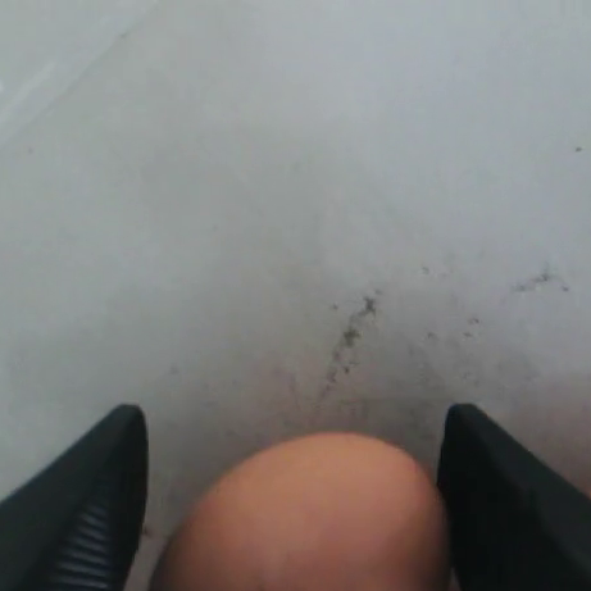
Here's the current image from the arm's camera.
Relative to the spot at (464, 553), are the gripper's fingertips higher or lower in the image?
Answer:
higher
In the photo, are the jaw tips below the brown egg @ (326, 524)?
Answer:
no
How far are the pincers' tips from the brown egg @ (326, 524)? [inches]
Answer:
approx. 1.2 inches
